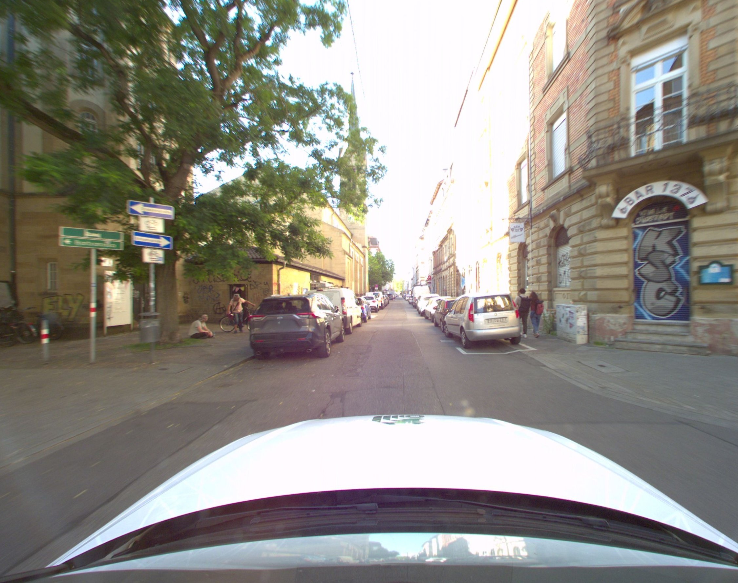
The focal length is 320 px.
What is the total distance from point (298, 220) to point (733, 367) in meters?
10.9

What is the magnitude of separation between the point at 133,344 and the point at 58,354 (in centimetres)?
151

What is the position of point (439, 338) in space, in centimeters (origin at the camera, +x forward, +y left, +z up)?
(1158, -264, -173)

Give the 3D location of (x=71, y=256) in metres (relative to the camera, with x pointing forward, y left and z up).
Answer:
(12.32, 10.60, 1.25)

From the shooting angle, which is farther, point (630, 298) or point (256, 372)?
point (630, 298)

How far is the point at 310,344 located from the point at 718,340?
928 cm

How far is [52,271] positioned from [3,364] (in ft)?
20.3

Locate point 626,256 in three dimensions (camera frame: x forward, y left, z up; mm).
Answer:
(7945, -6869, 918)

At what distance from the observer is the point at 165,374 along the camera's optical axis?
6.71 meters

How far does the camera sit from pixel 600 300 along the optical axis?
837 cm

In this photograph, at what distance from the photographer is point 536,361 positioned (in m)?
7.04

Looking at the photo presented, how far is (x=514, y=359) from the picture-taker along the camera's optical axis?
7524 mm

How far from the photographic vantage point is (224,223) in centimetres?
867

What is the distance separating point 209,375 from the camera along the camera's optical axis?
6.72 meters

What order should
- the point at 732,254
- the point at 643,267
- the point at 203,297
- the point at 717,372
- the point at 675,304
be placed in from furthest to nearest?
the point at 203,297
the point at 643,267
the point at 675,304
the point at 732,254
the point at 717,372

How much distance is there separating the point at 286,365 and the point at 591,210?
9228 millimetres

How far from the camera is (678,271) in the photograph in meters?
7.35

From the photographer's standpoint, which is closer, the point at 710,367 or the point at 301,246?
the point at 710,367

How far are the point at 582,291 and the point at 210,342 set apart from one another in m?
11.7

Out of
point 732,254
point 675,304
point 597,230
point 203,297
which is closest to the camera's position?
point 732,254

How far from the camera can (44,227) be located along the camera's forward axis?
12.5m

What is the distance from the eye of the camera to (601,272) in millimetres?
8357

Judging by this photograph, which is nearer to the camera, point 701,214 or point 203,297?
point 701,214
